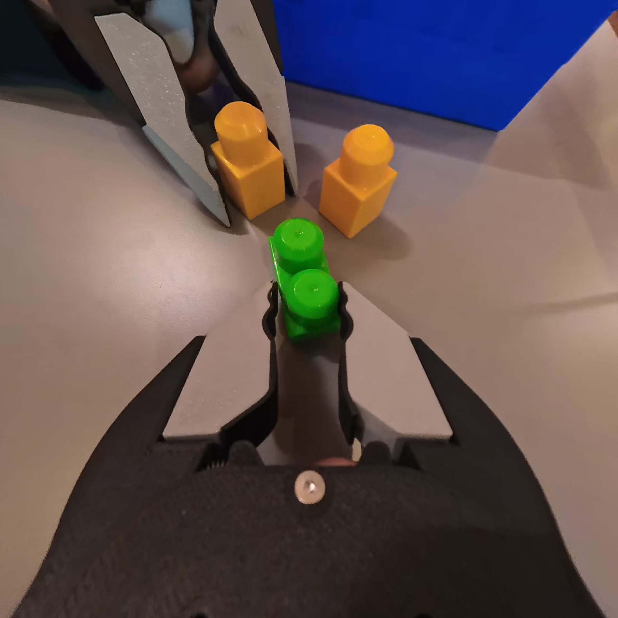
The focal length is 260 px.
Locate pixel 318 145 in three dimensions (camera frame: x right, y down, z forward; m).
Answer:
(0.008, -0.130, 0.207)

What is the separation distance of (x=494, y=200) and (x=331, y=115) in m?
0.147

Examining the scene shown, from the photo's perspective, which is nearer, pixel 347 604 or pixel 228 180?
pixel 347 604

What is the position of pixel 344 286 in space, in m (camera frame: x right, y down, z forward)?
(0.017, -0.011, 0.126)

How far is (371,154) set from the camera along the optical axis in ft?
0.426

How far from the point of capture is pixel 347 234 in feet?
0.580

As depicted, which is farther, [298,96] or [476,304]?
[298,96]

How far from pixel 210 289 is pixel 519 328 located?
0.650 feet

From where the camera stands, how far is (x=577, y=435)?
146 millimetres

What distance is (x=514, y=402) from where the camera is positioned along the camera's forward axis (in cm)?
15.0

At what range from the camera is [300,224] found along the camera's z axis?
5.31 inches

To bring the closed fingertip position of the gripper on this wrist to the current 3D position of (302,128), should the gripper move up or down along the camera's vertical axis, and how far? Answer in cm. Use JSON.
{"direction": "up", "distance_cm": 13.3}

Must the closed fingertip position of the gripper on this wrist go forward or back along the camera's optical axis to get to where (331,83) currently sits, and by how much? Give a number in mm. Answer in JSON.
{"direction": "forward", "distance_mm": 67}

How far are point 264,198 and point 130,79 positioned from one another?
8.3 cm

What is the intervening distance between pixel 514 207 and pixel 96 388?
303 mm

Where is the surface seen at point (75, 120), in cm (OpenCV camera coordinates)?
(-18.2, -14.7, 20.3)

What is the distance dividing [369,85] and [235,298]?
20.7cm

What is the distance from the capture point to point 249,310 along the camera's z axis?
0.108 meters

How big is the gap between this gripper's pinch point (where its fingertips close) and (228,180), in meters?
0.082

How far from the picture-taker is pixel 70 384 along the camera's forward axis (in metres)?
0.143

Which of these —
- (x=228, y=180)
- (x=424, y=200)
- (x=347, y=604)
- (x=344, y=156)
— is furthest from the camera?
(x=424, y=200)

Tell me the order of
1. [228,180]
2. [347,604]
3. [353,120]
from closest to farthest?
[347,604], [228,180], [353,120]

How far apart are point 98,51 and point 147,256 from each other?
3.86 inches

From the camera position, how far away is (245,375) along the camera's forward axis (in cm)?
7.8

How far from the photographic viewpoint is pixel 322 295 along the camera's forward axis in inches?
4.72

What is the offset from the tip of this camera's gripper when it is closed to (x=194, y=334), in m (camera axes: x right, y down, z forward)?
(-0.068, 0.030, 0.002)

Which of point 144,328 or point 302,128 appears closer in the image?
point 144,328
